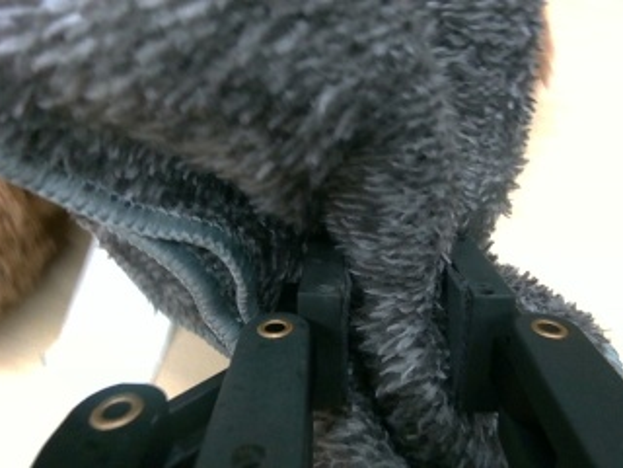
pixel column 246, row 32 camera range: 2.4 inches
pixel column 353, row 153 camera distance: 3.0 inches
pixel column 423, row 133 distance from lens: 2.9 inches
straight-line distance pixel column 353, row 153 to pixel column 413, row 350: 1.5 inches
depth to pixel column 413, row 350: 3.1 inches
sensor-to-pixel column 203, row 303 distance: 3.5 inches
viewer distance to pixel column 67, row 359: 6.7 inches
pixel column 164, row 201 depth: 3.1 inches
